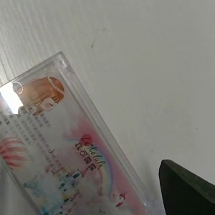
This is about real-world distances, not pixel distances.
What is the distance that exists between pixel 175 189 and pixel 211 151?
8.3cm

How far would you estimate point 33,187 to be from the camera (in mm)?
152

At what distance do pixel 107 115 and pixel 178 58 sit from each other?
0.062m

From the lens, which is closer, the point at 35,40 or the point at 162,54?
the point at 35,40

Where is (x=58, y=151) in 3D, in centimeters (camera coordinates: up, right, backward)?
(-2.5, -2.8, -15.9)

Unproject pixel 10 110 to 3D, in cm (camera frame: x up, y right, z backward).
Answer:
(-0.2, -5.4, -15.3)

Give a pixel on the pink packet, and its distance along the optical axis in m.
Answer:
[62, 167], 0.159 m

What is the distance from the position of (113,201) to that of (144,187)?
0.082 feet

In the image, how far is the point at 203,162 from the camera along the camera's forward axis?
19.2 centimetres

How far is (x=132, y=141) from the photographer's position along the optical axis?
18.0cm

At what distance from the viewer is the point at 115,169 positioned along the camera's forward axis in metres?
0.169

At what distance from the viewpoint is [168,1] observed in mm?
192

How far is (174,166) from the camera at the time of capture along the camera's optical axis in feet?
0.427

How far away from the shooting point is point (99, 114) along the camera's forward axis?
174mm

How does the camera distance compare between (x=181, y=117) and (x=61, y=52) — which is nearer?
(x=61, y=52)

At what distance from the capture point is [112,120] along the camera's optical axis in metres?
0.177

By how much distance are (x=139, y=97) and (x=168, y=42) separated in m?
0.041
